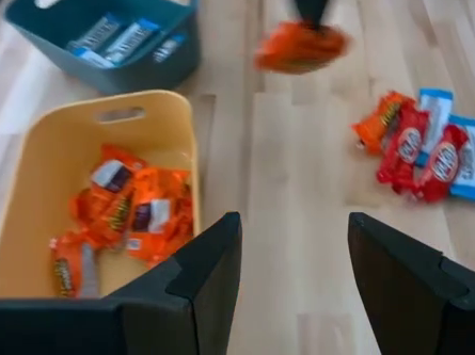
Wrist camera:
**For a robot that picked up the red wrapper at 440,172, which way would it carry it to reach the yellow bin at 141,120, left or right in the frame?**
left

**Someone wants to drag the orange packet at 371,129 to the yellow bin at 141,120. Do they drag it right or left in the picture?**
left

**Would 100 mm of travel straight ahead put the fingertips further forward than the red wrapper at 440,172? Answer yes or no.**
no

